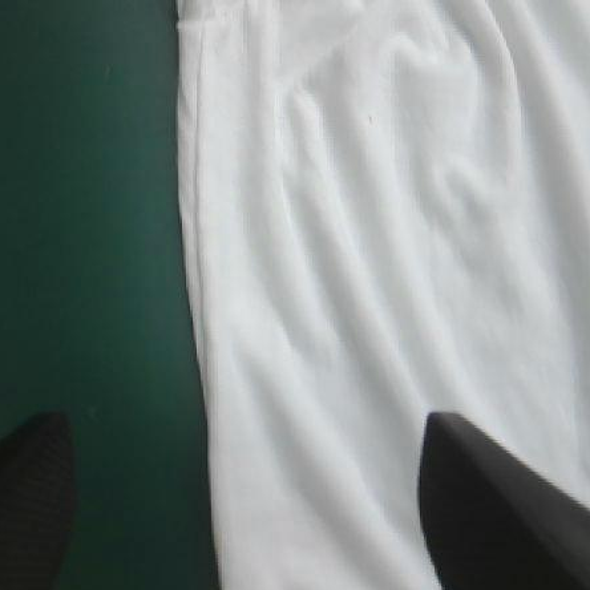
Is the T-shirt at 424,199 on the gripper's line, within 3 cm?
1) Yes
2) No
2) No
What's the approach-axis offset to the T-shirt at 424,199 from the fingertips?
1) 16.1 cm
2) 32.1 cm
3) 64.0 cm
1) 16.1 cm
